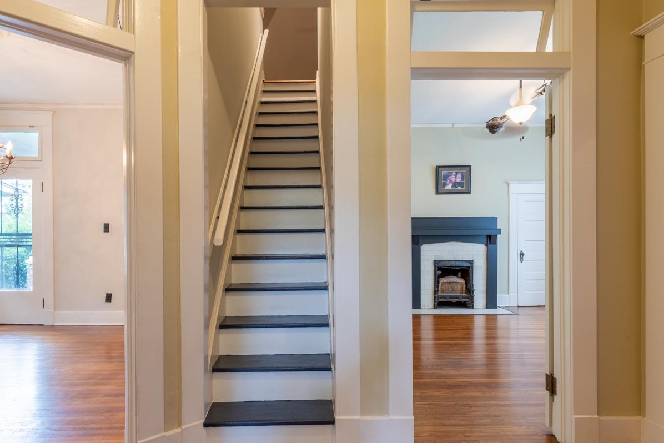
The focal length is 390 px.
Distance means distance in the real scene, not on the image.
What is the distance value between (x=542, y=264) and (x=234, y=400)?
5870 mm

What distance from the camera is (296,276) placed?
8.84ft

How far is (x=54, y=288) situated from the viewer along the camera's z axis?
15.3 feet

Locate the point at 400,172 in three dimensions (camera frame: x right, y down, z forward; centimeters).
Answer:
(33, -24, 196)

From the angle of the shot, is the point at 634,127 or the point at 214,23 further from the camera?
the point at 214,23

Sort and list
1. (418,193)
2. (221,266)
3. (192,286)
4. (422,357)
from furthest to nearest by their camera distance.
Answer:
1. (418,193)
2. (422,357)
3. (221,266)
4. (192,286)

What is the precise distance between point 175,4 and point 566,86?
1963 millimetres

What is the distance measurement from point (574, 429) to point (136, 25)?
283 centimetres

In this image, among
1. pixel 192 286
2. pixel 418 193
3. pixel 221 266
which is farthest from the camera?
pixel 418 193

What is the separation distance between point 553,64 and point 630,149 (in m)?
0.58

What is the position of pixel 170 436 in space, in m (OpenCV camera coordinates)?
(-0.76, 1.00, 1.74)

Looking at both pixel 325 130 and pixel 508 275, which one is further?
pixel 508 275

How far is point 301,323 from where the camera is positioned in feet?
7.36

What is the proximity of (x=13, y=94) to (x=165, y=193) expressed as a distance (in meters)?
4.21

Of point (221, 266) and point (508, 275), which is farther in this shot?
point (508, 275)

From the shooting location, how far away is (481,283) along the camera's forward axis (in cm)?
608

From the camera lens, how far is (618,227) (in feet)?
6.78

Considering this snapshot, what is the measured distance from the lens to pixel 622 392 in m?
2.04

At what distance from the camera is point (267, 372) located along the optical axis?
6.70ft

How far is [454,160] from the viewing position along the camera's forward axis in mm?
6283

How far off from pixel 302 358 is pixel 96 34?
6.04 ft

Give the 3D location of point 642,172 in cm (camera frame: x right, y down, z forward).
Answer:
(154, -24, 207)

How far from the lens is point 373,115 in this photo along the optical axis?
6.50ft
